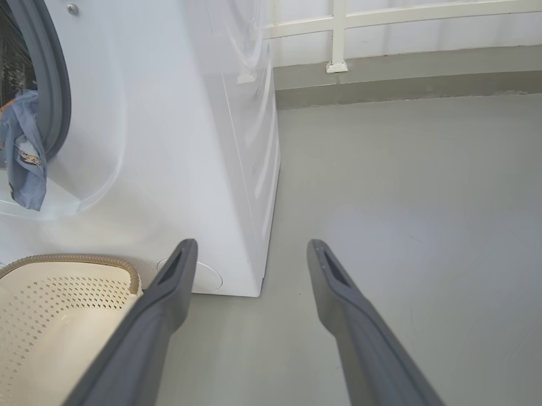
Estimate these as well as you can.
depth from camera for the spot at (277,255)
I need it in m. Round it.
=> 0.50 meters
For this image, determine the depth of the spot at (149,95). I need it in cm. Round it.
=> 21 centimeters
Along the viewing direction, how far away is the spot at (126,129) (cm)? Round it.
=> 24 centimeters
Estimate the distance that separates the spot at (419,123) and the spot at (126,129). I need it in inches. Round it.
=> 30 inches
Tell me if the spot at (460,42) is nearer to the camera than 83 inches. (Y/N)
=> Y
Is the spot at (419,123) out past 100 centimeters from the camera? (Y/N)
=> N
